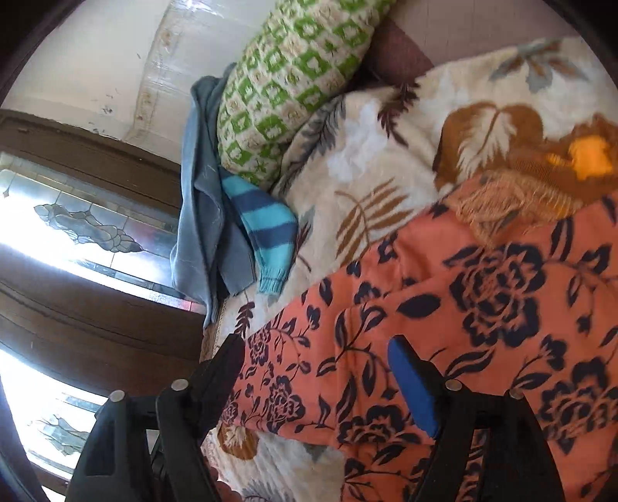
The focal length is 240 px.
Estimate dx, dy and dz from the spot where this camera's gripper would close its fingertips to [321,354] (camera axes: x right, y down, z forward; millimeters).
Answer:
(7, 40, 81)

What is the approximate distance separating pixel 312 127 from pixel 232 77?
208mm

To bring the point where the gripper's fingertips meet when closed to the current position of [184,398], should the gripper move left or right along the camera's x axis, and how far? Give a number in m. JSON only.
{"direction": "left", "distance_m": 0.045}

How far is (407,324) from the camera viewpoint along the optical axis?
16.3cm

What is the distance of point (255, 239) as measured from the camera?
382 millimetres

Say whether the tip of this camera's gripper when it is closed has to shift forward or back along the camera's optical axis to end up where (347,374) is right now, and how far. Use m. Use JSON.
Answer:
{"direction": "forward", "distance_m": 0.051}

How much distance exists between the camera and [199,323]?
84.0 cm

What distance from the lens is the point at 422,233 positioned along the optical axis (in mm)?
168

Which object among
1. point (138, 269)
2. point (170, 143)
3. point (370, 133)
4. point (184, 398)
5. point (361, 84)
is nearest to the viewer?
point (184, 398)

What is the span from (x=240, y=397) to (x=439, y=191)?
36.9 cm

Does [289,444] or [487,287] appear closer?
[487,287]

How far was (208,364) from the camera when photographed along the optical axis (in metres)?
0.083

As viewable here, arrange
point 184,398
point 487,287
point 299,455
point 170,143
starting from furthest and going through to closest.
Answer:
point 170,143, point 299,455, point 487,287, point 184,398

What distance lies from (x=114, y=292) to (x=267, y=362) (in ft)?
2.439

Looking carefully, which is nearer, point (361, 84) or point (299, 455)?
point (299, 455)

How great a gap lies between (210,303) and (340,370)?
37.4 centimetres

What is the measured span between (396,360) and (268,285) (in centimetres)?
26.9

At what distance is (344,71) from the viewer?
242 mm

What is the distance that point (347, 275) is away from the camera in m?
0.226

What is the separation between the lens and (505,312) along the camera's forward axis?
4.37 inches

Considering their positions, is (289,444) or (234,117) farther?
(234,117)

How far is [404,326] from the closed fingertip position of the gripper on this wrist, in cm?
7.5

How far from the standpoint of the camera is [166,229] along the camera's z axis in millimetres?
818

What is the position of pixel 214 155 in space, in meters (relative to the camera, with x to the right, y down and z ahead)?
(-0.182, -0.214, 0.371)

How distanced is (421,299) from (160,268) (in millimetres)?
919

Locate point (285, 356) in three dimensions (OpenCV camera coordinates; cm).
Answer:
(-3.2, 9.8, 26.0)

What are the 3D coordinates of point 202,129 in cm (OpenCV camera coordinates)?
(-21.5, -27.5, 36.2)
